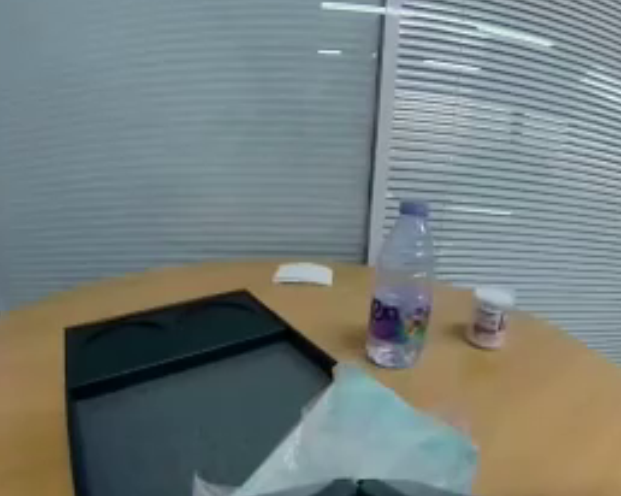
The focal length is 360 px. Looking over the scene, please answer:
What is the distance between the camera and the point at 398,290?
0.390m

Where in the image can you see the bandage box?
[369,439]

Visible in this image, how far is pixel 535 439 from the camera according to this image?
279 millimetres

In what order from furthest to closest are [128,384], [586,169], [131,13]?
[586,169]
[131,13]
[128,384]

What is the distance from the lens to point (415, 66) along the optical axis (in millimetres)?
776

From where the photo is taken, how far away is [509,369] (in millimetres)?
404

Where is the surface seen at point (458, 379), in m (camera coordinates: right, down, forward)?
(0.175, 0.154, 0.387)

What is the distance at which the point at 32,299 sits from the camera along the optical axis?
2.978ft

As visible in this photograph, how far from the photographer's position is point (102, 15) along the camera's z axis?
729mm

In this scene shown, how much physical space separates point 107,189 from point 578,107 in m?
1.196

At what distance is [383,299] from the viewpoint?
40.0 centimetres

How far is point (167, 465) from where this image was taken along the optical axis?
0.666ft

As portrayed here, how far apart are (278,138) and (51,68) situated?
1.881 ft

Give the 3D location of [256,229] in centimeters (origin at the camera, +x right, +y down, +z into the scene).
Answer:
(-12.8, -4.4, 86.9)

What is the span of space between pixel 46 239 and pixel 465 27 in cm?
114.2

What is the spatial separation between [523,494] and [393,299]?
0.236 metres

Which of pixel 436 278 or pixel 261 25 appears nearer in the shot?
pixel 261 25

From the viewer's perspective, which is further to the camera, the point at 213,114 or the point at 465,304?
the point at 213,114
